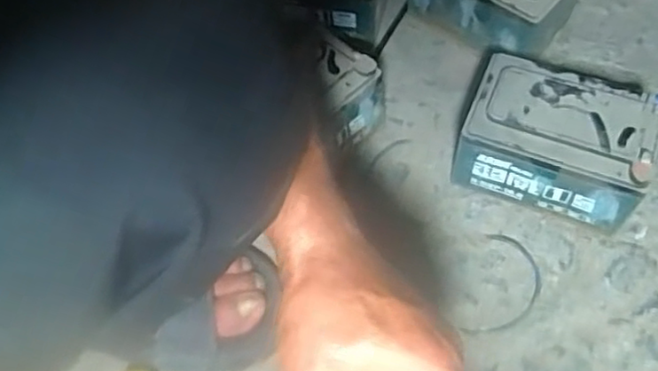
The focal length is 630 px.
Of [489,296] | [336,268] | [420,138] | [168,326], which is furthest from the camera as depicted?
[420,138]

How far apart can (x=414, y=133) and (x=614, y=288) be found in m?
0.228

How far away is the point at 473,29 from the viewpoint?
66.3cm

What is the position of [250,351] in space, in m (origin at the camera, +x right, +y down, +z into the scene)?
(-0.065, 0.135, 0.523)

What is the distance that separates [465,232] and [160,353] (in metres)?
0.286

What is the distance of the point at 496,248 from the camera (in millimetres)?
577

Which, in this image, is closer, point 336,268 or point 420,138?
point 336,268

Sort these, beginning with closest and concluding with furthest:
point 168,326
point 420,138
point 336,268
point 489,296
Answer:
1. point 336,268
2. point 168,326
3. point 489,296
4. point 420,138

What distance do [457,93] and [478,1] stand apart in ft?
0.311

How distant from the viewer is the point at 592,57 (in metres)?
0.679

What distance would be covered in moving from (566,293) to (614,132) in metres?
0.143

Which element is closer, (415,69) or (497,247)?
(497,247)

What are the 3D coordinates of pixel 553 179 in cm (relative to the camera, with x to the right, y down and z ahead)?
(18.6, -0.5, 53.2)

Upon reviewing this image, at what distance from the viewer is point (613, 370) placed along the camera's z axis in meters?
0.525

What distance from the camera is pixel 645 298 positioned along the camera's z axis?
55.1 cm

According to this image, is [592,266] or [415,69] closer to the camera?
[592,266]

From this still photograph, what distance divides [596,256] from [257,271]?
298 millimetres

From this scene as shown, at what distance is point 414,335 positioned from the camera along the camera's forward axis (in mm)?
287

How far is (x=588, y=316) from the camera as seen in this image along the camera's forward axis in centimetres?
54.5

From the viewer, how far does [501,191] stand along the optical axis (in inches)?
22.85

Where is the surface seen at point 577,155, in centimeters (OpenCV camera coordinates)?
(19.9, -2.4, 51.2)

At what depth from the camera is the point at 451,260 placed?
0.571 m

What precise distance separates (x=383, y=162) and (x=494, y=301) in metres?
0.168
